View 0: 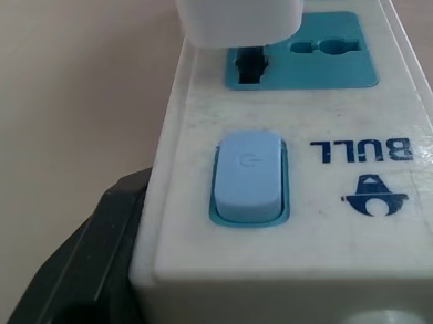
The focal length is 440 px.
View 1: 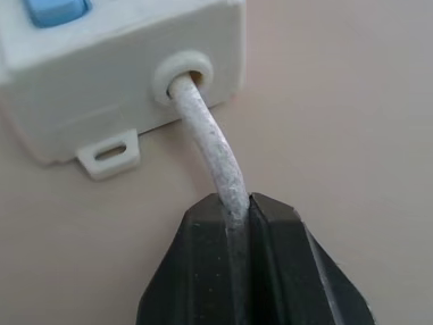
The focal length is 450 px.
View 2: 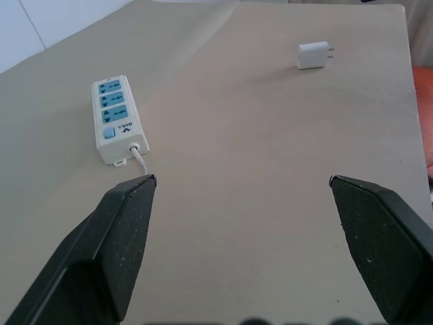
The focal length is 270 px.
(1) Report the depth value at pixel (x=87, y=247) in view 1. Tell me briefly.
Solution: Roughly 4.1 in.
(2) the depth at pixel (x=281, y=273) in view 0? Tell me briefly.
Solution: Around 2.5 in.
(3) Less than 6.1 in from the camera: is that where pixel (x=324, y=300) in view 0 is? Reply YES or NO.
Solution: YES
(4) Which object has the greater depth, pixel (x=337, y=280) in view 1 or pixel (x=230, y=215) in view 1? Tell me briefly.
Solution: Pixel (x=230, y=215) in view 1 is further away.
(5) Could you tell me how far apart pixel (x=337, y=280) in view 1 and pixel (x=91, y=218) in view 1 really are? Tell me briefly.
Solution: Roughly 2.6 in.
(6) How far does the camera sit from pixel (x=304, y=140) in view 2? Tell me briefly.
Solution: Pixel (x=304, y=140) in view 2 sits about 12.7 in away.
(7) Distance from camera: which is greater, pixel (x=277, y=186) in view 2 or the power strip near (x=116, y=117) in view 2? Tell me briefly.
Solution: the power strip near (x=116, y=117) in view 2
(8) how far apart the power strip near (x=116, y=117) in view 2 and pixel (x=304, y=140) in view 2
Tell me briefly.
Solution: I'd say 9.1 in.
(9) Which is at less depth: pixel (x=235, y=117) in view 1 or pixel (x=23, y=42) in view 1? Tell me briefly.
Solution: Pixel (x=23, y=42) in view 1 is closer to the camera.
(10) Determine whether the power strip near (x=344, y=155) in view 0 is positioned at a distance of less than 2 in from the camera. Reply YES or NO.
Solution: NO
